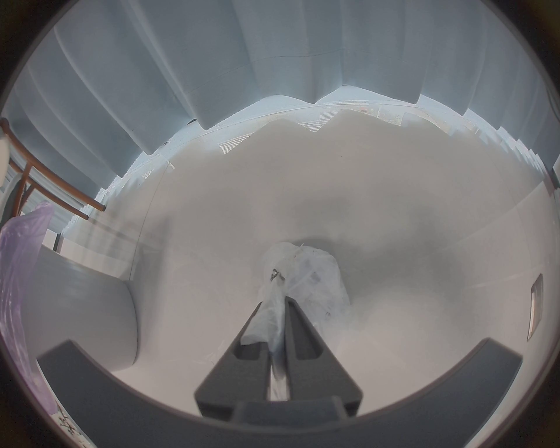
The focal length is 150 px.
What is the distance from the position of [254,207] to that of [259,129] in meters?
0.168

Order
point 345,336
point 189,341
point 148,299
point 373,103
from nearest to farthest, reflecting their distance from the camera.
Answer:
point 345,336 → point 189,341 → point 148,299 → point 373,103

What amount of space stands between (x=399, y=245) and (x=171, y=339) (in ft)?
0.982

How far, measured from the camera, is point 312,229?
0.520 ft

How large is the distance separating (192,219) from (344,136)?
26.1cm

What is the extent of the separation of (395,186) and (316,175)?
0.324ft

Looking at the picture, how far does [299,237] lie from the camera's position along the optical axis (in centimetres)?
15.9

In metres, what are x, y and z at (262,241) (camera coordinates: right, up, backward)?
(-0.019, -0.019, -0.168)

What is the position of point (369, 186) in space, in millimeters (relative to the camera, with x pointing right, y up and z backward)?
(105, 45, -159)

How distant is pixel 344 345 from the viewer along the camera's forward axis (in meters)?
0.107

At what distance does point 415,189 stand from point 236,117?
35.2 cm

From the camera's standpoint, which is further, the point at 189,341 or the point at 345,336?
the point at 189,341

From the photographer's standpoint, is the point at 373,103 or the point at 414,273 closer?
the point at 414,273

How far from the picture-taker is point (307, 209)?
169 millimetres

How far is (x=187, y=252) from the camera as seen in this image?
0.191 m

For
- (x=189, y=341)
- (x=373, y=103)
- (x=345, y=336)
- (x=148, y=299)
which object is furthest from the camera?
(x=373, y=103)

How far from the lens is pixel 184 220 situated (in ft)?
0.709

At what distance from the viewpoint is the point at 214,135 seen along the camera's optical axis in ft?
0.958

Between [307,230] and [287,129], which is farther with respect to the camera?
[287,129]

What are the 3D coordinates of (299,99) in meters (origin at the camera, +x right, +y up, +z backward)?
(0.042, 0.258, -0.257)

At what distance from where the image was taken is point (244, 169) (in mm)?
221

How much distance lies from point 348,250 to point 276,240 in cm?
7.5

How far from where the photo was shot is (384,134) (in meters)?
0.183
